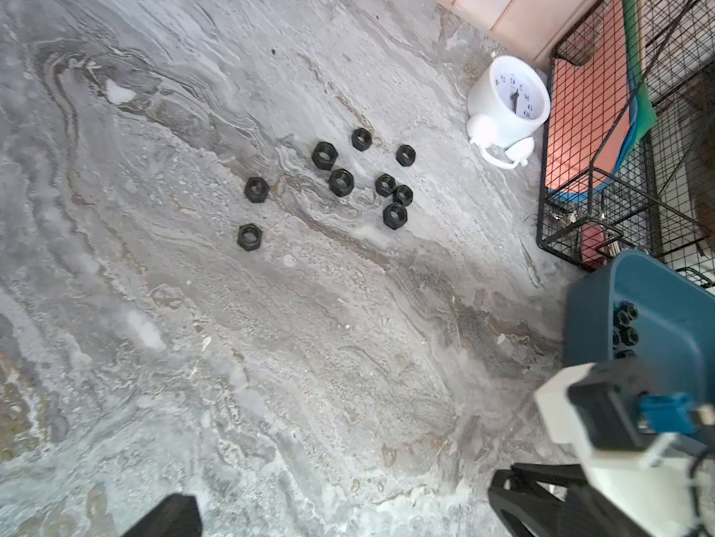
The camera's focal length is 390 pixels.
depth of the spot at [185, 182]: 31.3 cm
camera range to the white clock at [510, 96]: 43.4 cm
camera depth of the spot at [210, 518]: 25.0 cm
